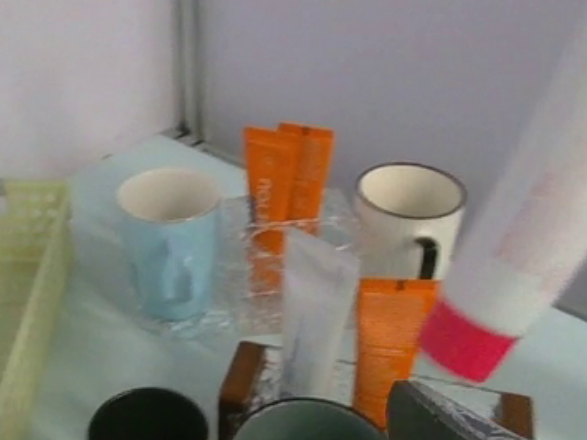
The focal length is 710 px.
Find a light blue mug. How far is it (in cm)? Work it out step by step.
Location: (166, 197)
Endpoints: (169, 169), (169, 320)
Size in the image = 320 − 169 = 151 px
Real size ≈ 12.6 cm
Depth = focal length × real size ÷ size in the image = 710 × 12.6 ÷ 151 = 59.2 cm
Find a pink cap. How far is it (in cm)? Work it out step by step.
Location: (463, 346)
Endpoints: (425, 324), (500, 363)
Size in the image = √((500 − 425)² + (363 − 324)²) = 85 px
Real size ≈ 2.6 cm
Depth = focal length × real size ÷ size in the image = 710 × 2.6 ÷ 85 = 21.7 cm
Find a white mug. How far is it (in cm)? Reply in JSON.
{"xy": [409, 197], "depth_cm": 62.4}
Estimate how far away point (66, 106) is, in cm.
80.6
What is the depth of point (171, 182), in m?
0.594
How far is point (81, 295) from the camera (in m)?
0.655
